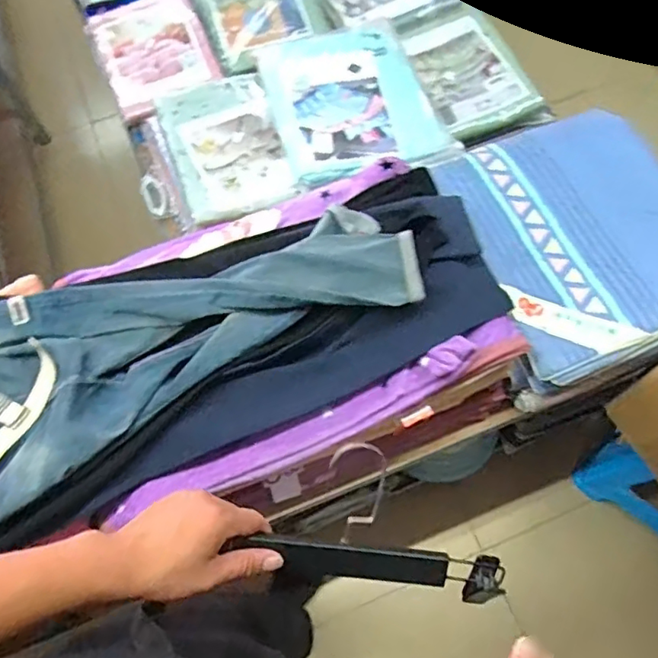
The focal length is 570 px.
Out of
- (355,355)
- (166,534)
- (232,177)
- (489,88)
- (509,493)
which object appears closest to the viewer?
(166,534)

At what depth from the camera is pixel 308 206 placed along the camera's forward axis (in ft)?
3.504

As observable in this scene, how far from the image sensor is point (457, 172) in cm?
111.6

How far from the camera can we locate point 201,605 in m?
0.607

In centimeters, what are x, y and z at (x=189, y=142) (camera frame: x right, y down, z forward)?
(-28.7, -38.4, 116.3)

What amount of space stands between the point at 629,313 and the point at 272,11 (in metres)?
1.030

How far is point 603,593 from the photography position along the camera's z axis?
4.968 ft

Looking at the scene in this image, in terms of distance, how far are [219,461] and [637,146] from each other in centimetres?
99.3

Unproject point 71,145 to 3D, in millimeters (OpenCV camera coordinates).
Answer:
(-883, -632, 1946)

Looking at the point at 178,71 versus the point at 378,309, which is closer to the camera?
the point at 378,309

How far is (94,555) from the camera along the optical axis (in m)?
0.428

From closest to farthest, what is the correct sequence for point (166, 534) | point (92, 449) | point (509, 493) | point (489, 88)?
point (166, 534) < point (92, 449) < point (489, 88) < point (509, 493)

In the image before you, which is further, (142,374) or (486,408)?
(486,408)

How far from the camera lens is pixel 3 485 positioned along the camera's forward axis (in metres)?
0.792

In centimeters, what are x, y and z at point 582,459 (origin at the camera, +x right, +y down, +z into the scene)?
(64.4, 33.2, 144.0)

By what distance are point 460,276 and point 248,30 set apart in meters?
0.810

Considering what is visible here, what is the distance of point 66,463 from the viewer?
79.1cm

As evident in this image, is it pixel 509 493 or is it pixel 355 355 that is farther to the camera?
pixel 509 493

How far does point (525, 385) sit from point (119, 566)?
77.2 centimetres

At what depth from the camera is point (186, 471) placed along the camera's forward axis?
2.775 feet

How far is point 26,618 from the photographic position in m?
0.392

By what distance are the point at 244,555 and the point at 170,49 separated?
1.242 meters

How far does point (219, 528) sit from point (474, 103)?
110.1 cm
